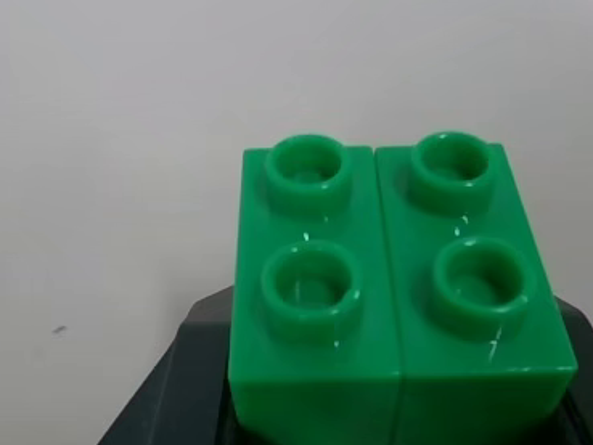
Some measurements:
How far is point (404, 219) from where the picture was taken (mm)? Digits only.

72

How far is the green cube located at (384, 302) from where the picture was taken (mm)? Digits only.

64

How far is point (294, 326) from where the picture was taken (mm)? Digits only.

60

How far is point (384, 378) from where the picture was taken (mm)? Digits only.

59

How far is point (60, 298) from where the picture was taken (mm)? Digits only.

115

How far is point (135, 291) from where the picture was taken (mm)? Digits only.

115

